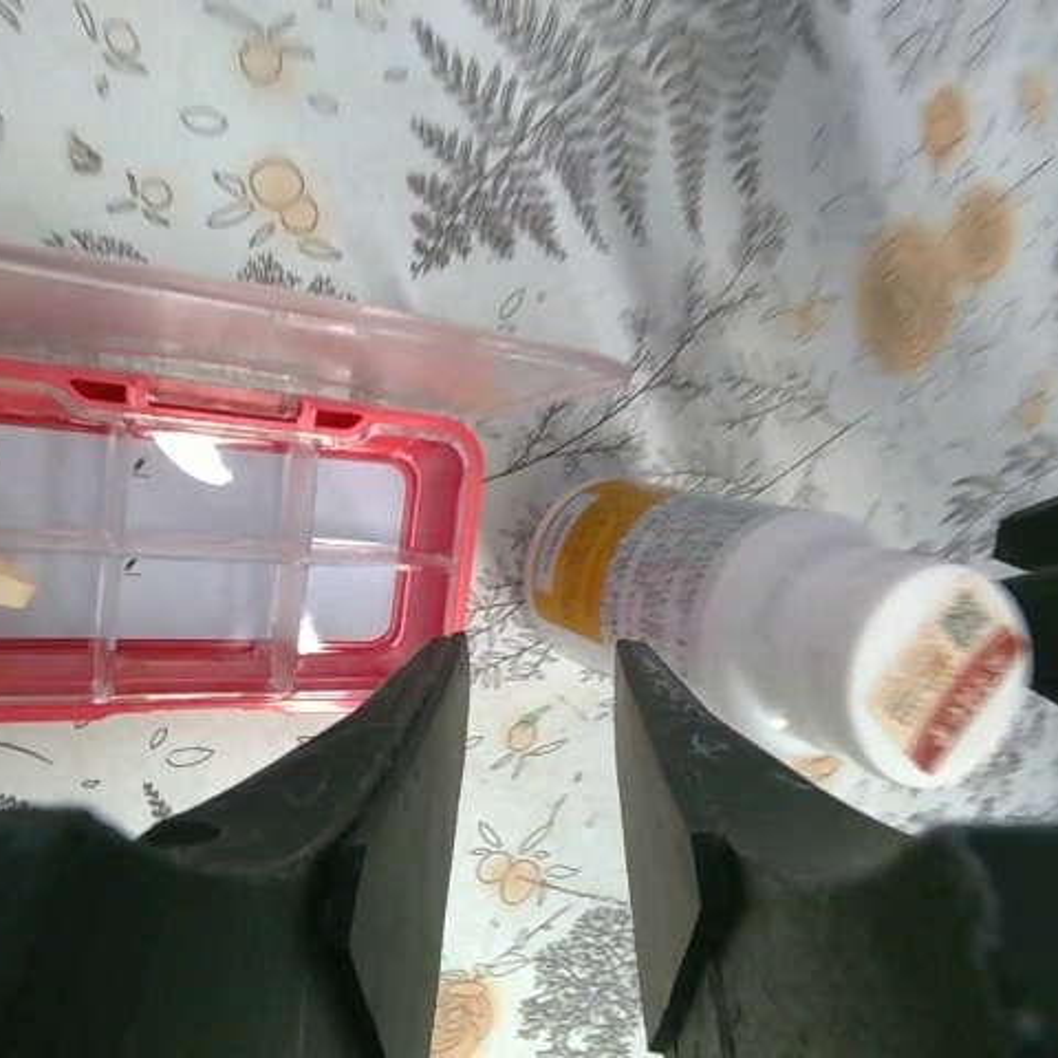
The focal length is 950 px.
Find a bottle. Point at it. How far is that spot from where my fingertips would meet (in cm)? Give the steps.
Where the fingertips would meet: at (537, 658), depth: about 14.9 cm
Bottle: at (840, 640), depth: about 15.5 cm
Forward = object depth - fingertip depth = 15.5 - 14.9 = 0.6 cm
Right of the fingertips: about 5.0 cm
Down from the fingertips: about -0.2 cm
Straight-line distance = sqrt(forward^2 + right^2 + down^2) = sqrt(0.6^2 + 5.0^2 + (-0.2)^2) = 5.0 cm
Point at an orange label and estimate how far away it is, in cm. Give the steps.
Pixel: (602, 512)
Opposite edges: (552, 623), (622, 480)
Apparent size = sqrt((622 - 552)^2 + (623 - 480)^2) = 159 px
True size: about 3.8 cm
Depth = focal length * true size / apparent size = 950 * 3.8 / 159 = 22.7 cm
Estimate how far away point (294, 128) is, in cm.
19.9
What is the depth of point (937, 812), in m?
0.35
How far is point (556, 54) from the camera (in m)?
0.23
